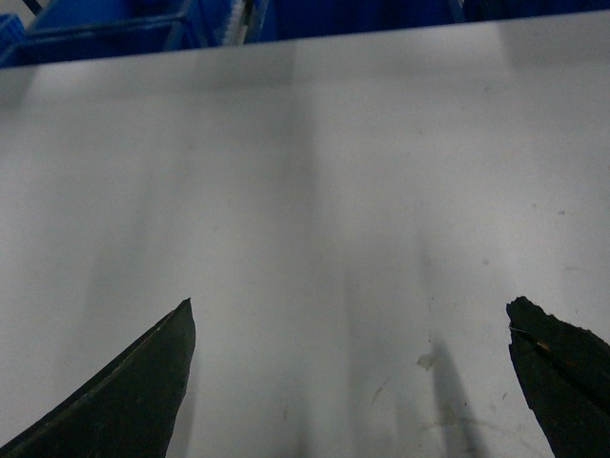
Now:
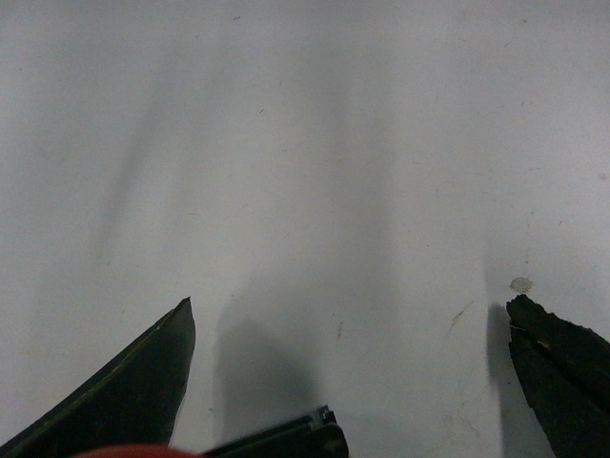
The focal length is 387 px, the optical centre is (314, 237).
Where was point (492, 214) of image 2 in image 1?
[401, 301]
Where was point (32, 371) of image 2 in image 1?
out of view
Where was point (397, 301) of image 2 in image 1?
[330, 383]
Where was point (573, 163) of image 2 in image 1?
[463, 252]
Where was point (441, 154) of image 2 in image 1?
[360, 252]
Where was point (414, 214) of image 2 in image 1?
[340, 306]
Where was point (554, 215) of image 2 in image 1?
[450, 298]
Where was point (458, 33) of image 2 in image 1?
[370, 147]
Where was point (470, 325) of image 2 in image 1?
[387, 399]
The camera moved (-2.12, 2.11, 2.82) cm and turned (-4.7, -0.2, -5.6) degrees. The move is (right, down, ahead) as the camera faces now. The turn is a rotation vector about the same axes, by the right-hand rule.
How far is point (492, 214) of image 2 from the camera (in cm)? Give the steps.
Match in image 1: (401, 301)
Lens distortion: small
With the camera's turn undone = (401, 301) rotated by (4.7, 0.2, 5.6) degrees = (396, 277)
Parallax in x = 396 − 492 = -96 px
Pixels from centre = 396 − 314 = 82 px
Depth = (focal length × move right − pixels from centre × move ahead) / parallax = (387 × (-2.12) − 82 × 2.82) / (-96) = (-820.44 − 231.24) / (-96) = -1051.68 / (-96) = 11.0 cm
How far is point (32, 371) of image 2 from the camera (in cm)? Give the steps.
Match in image 1: out of view, so can't triangulate
Depth ≈ 10.7 cm
